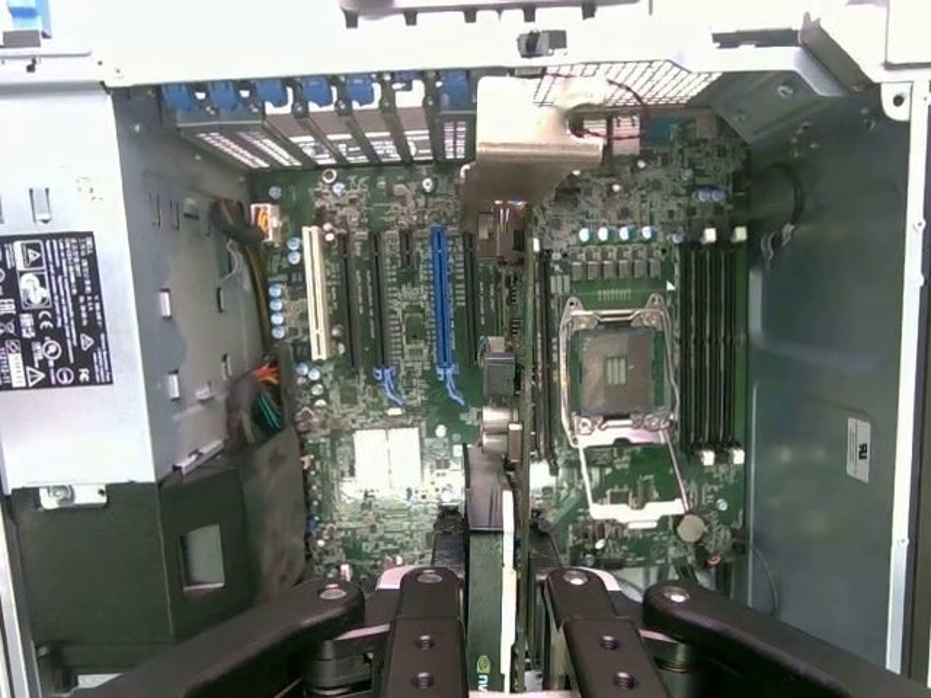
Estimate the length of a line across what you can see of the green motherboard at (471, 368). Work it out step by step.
Actual size ≈ 30.8 cm
Opposite edges: (294, 392), (745, 332)
Size in pixels = √((745 - 294)² + (392 - 332)²) = 455 px
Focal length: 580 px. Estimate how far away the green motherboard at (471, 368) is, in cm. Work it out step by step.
Distance from the camera = focal length · actual size / size in pixels = 580 · 30.8 / 455 = 39.3 cm
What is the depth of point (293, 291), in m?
0.378
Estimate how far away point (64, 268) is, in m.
0.234
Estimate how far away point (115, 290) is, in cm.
23.6
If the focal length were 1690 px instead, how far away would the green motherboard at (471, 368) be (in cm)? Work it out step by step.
Distance from the camera = focal length · actual size / size in pixels = 1690 · 30.8 / 455 = 114.4 cm
